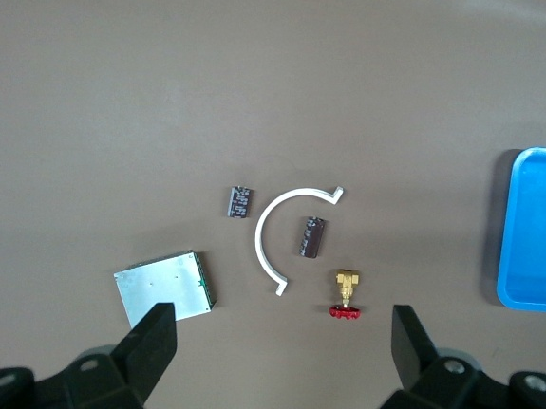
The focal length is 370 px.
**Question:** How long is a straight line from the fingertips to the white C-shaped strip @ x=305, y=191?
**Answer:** 0.416 m

